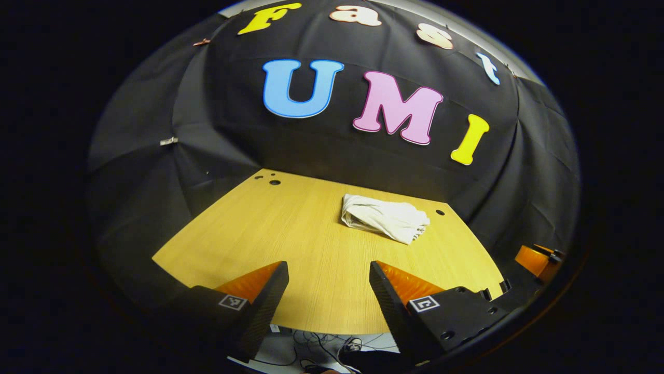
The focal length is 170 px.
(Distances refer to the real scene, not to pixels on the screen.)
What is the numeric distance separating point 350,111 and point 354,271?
63.0cm

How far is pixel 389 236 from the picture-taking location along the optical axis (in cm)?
52.3

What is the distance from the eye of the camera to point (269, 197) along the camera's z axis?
0.64m

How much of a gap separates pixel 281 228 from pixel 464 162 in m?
0.92

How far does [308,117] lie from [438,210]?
0.82m

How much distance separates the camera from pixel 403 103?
0.55 metres

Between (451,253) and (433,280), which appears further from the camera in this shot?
(451,253)

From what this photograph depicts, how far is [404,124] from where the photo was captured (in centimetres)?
59.9

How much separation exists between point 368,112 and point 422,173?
427mm

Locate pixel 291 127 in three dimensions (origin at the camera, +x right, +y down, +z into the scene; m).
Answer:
(-0.174, -0.310, 0.663)

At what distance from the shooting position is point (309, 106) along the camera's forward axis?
1.911 ft

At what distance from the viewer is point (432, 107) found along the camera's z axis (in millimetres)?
543

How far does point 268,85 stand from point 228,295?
0.76 metres

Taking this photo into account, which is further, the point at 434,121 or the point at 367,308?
the point at 434,121

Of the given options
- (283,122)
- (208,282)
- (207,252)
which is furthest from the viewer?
(283,122)

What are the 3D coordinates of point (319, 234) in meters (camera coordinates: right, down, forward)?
(-0.037, 0.155, 0.493)

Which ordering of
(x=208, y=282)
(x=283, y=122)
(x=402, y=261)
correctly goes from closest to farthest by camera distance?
(x=208, y=282), (x=402, y=261), (x=283, y=122)

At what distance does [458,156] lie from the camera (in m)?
0.64

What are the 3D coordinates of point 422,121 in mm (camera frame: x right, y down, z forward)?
(394, -337, 582)

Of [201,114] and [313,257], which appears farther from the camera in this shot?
[201,114]

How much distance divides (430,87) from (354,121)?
0.41 meters

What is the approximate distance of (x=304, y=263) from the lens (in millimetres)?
379

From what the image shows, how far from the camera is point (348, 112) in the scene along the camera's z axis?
23.51 inches
